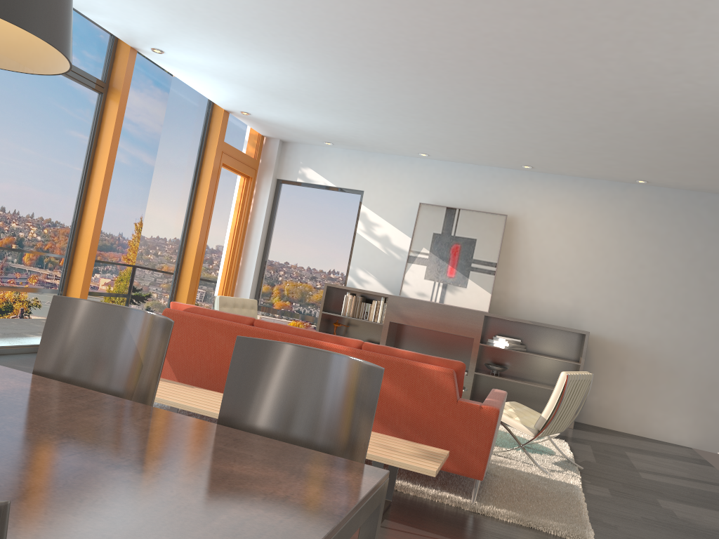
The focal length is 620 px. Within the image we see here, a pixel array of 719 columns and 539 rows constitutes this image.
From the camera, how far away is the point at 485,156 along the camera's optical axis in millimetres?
8072

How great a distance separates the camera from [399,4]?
429cm

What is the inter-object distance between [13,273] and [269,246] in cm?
424

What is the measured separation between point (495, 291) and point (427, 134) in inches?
93.0

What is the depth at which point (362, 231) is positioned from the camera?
354 inches

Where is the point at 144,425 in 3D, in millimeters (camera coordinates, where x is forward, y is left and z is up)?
(1667, 574, -433)

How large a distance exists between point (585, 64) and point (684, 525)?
11.0 feet

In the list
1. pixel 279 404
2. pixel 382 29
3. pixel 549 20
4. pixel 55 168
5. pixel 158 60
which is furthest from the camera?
pixel 158 60

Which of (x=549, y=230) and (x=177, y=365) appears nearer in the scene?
(x=177, y=365)

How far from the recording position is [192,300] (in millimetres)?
8197

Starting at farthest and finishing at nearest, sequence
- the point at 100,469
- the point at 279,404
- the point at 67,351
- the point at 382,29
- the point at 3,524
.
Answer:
the point at 382,29 → the point at 67,351 → the point at 279,404 → the point at 100,469 → the point at 3,524

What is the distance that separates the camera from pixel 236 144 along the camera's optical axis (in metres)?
8.80

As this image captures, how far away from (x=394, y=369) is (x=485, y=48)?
2.59 m

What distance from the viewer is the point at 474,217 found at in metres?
8.41

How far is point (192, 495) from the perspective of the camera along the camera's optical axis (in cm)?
124

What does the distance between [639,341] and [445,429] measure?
512cm

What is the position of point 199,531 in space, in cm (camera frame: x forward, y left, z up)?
(108, 28, -47)

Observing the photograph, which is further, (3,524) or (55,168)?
(55,168)

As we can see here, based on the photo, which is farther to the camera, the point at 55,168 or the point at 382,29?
the point at 55,168

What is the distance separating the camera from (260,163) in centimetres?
945

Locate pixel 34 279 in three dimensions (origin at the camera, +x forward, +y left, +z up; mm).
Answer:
(5835, 3050, -146)

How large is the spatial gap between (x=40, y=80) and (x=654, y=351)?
7.43m

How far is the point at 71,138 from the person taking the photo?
5.98 metres
